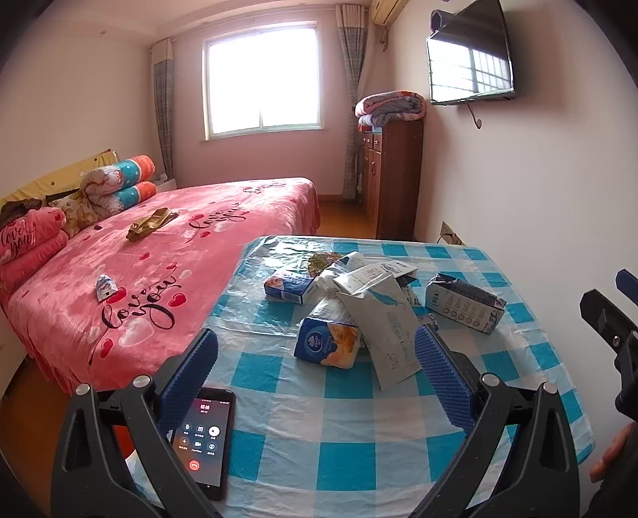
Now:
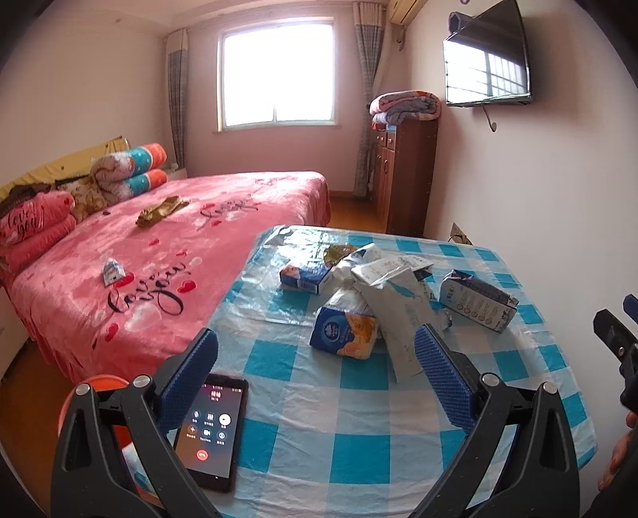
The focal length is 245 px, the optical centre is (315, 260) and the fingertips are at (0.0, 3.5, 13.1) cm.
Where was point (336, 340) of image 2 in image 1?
[319, 350]
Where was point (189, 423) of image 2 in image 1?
[181, 435]
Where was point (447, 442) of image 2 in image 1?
[434, 448]
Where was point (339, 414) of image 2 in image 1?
[324, 423]
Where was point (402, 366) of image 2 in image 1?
[386, 374]
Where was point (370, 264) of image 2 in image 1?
[352, 273]
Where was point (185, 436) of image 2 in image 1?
[177, 447]
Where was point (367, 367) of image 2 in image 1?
[351, 376]
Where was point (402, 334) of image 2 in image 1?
[384, 342]
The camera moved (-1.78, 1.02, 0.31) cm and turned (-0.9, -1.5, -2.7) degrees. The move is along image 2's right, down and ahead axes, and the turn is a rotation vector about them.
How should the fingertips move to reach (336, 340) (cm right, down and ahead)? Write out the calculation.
Same point in image 1: (319, 350)
Lens distortion: small
Corrected for the turn = (319, 350) rotated by (0.9, 1.5, 2.7) degrees = (321, 346)
Disparity in x = 321 − 336 = -15 px
Pixels from centre = 321 − 315 = 6 px
Depth = (focal length × move right − pixels from centre × move ahead) ÷ disparity = (245 × (-1.78) − 6 × 0.31) ÷ (-15) = (-436.1 − 1.86) ÷ (-15) = -437.96 ÷ (-15) = 29.2 cm
Right of the camera ≈ 2.7 cm
Down from the camera ≈ 10.0 cm
From the fingertips = (right, down, depth) − fingertips = (2.7, 10.0, 29.2) − (0.0, 3.5, 13.1) = (2.7, 6.5, 16.1) cm
Would closing now pinch that exact spot? no
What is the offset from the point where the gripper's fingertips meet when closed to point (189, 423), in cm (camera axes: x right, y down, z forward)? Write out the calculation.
Same point in image 1: (181, 435)
Lens distortion: too large to triangulate
Estimated depth ≈ 18.3 cm
Right of the camera ≈ -12.8 cm
Down from the camera ≈ 16.6 cm
From the fingertips = (right, down, depth) − fingertips = (-12.8, 16.6, 18.3) − (0.0, 3.5, 13.1) = (-12.8, 13.1, 5.2) cm
Would closing now pinch that exact spot? no
